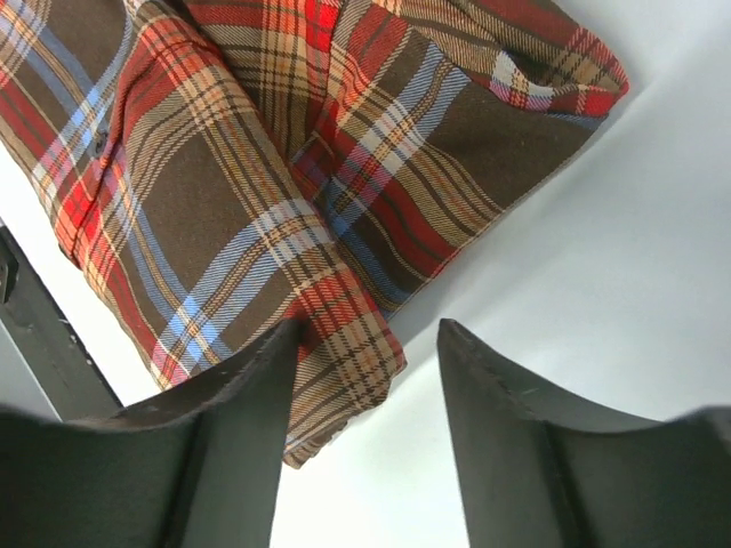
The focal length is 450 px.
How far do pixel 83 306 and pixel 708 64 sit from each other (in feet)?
1.48

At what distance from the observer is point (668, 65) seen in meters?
0.14

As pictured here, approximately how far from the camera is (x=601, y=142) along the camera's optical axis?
150mm

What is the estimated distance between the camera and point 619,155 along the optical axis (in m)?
0.15

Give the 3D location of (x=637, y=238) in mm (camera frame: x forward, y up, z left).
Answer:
(151, 9, -91)

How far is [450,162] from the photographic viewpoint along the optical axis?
15.7 centimetres

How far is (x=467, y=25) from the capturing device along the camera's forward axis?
0.14 m

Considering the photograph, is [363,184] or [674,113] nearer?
[674,113]

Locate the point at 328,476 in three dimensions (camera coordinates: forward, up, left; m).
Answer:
(0.270, -0.129, 0.026)

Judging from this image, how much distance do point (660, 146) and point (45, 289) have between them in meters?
0.50

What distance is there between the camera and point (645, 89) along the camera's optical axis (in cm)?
14.0

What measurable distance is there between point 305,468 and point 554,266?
20.3 cm

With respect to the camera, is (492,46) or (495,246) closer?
(492,46)

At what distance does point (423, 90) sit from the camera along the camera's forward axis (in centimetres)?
15.2

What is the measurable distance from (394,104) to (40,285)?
0.43 metres

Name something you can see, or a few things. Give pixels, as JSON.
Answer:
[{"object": "shirt", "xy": [284, 171]}]

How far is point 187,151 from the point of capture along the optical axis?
0.17 m

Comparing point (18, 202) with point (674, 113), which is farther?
point (18, 202)
